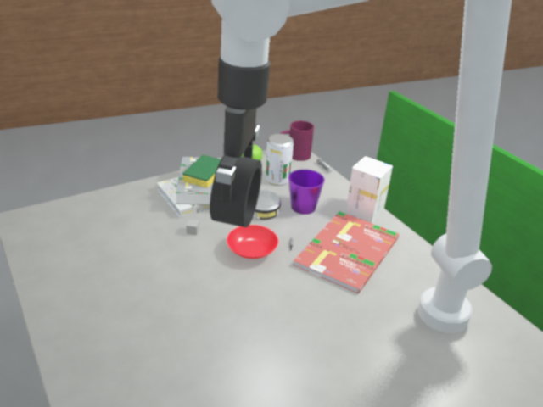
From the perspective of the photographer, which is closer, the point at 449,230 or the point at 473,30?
the point at 473,30

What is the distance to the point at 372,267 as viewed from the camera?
114.4cm

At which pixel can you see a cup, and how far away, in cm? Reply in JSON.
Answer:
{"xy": [305, 196], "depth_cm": 127.5}

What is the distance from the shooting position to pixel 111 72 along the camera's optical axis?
3.53 m

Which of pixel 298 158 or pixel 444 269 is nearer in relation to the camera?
pixel 444 269

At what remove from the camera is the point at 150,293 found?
1063 millimetres

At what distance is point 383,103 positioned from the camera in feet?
13.55

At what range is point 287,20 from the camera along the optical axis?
3817 mm

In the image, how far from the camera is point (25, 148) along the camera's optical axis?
3.27 meters

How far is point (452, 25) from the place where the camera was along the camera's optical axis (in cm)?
440.7

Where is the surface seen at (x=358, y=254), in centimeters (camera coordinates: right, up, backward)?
(18.9, -11.2, -117.7)

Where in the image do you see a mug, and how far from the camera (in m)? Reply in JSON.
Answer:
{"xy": [301, 139], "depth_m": 1.494}

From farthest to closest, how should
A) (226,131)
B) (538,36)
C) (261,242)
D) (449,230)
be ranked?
(538,36) → (261,242) → (449,230) → (226,131)

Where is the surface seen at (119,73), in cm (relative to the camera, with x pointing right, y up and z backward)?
(-100.1, 85.6, -355.5)

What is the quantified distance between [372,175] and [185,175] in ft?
1.44

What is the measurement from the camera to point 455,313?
1014 millimetres

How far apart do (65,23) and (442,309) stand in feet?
9.94

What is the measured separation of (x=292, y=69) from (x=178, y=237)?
10.009 feet

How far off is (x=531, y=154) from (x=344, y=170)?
4.315ft
